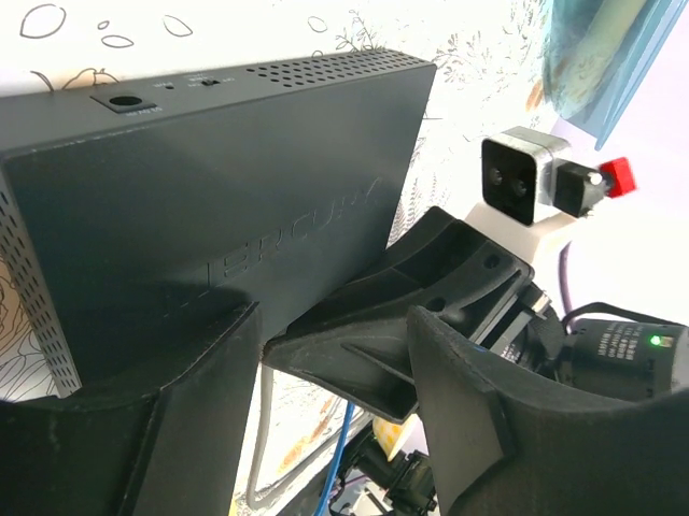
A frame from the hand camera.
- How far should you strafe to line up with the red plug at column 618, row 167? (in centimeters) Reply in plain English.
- To be in line with the red plug at column 618, row 167, the fingertips should slide 13.6 cm right.
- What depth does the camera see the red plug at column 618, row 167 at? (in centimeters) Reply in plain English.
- Relative to the camera, the red plug at column 618, row 167 sits at a depth of 19.9 cm.
